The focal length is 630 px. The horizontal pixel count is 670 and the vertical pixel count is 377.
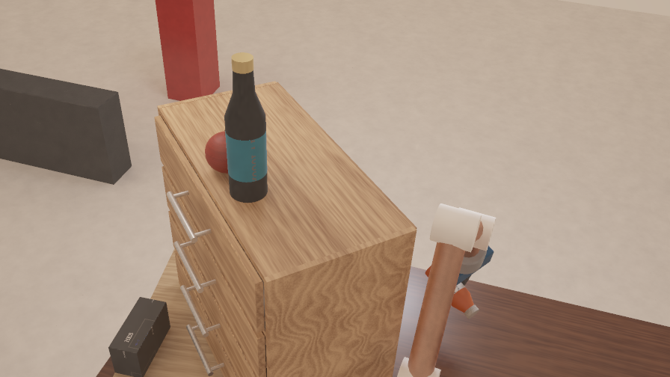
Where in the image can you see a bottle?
[245,135]

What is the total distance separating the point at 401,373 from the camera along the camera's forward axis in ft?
3.48

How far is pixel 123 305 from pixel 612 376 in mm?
1782

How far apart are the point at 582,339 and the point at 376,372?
0.55 meters

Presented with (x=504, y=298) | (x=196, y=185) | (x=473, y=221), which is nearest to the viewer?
(x=473, y=221)

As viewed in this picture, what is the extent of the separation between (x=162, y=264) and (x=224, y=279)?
168.9 cm

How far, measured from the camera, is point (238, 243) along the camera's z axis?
92.3cm

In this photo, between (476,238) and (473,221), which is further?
(476,238)

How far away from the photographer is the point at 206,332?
113.7cm

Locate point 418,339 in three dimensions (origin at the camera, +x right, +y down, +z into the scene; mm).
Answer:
(136, 246, 1033)

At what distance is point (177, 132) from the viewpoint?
1126mm

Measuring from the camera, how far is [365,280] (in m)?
0.95

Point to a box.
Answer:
(140, 337)

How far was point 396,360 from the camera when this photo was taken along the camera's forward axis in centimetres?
133.3

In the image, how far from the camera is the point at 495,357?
135.1 cm

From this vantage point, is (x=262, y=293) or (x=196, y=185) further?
(x=196, y=185)

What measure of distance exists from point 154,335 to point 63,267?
1484mm

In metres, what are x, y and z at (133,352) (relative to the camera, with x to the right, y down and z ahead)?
(-0.388, 0.316, 1.218)

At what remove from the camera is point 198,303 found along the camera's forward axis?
1298 mm
